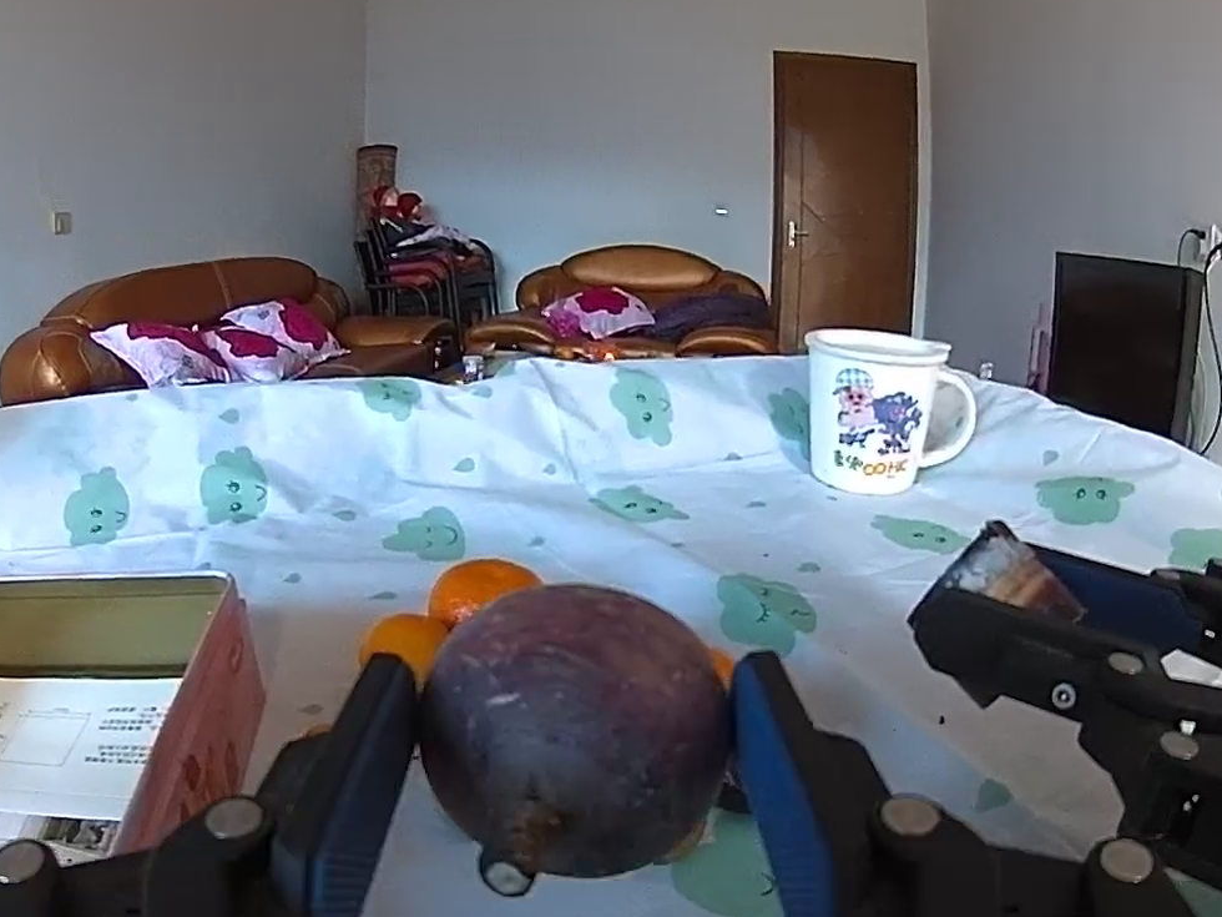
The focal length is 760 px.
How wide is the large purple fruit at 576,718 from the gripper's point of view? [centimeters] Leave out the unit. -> 5
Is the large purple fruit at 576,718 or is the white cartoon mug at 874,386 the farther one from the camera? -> white cartoon mug
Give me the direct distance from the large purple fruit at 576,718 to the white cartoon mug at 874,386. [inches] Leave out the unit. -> 16
